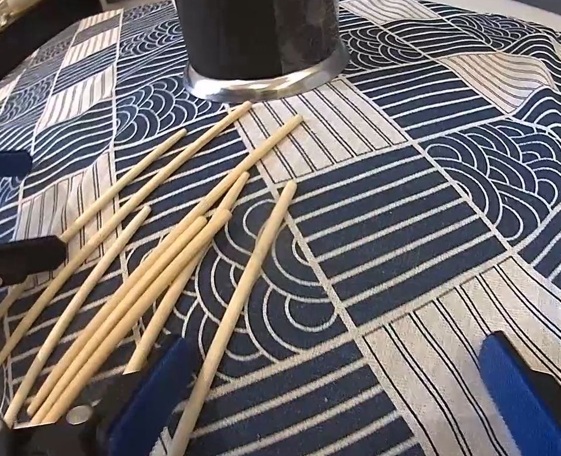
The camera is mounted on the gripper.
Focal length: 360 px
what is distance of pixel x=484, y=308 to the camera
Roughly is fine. It's about 11 centimetres away.
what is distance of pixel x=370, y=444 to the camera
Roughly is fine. It's about 9 centimetres away.
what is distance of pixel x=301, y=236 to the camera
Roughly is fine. It's about 14 centimetres away.
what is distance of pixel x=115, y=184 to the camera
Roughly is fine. It's about 18 centimetres away.
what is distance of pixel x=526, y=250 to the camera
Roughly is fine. It's about 12 centimetres away.
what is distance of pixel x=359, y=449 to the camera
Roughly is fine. It's about 9 centimetres away.
